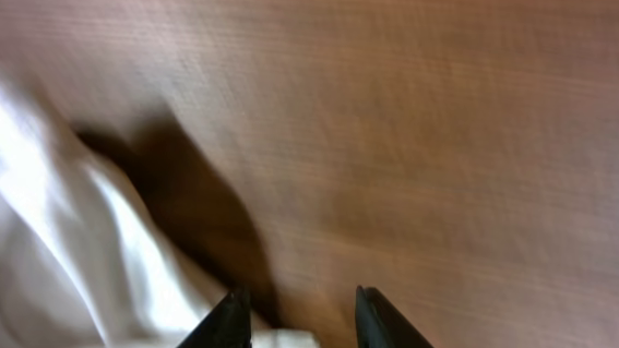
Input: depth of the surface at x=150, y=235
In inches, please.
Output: The surface at x=150, y=235 sits about 5.2 inches away.
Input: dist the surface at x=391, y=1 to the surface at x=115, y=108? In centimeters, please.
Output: Close to 11.0 centimeters.
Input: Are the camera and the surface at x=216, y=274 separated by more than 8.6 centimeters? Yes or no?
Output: yes
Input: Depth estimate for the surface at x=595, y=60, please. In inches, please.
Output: Roughly 4.0 inches from the viewpoint.
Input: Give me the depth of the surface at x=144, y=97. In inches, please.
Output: 5.3 inches.
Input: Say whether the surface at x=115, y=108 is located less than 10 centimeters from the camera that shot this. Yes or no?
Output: no
